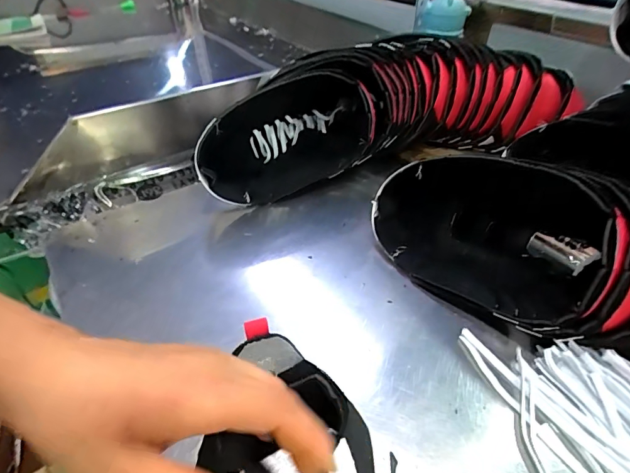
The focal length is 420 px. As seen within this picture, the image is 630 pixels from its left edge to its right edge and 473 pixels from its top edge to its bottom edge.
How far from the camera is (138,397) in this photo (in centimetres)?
17.9

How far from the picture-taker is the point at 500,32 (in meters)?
0.678

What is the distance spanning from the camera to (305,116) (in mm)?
621

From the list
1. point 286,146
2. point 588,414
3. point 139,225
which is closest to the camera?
point 588,414

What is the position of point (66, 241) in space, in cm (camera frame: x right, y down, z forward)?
(-30.5, 0.7, 51.5)

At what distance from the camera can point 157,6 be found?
5.684 ft

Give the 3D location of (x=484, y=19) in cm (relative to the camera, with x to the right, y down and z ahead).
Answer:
(28.8, -36.8, 71.2)

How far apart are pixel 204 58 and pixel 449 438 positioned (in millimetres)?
2195

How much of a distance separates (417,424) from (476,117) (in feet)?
1.439

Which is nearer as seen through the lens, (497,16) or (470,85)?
(470,85)

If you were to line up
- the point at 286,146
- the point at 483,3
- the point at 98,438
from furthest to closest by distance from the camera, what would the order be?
the point at 483,3, the point at 286,146, the point at 98,438

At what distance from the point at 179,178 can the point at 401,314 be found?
38.2cm

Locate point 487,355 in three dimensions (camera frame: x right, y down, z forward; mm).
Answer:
(152, 104, 368)

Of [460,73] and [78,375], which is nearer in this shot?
[78,375]

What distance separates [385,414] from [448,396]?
0.054 m

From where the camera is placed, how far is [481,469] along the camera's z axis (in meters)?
0.294

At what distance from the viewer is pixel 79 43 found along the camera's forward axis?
5.488 ft

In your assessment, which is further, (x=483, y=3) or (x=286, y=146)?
(x=483, y=3)

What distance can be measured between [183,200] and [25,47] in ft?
4.213

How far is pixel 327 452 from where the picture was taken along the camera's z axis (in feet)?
0.639

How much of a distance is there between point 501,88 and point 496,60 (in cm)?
4.3

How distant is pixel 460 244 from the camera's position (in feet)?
1.514

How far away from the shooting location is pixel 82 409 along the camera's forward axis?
175mm
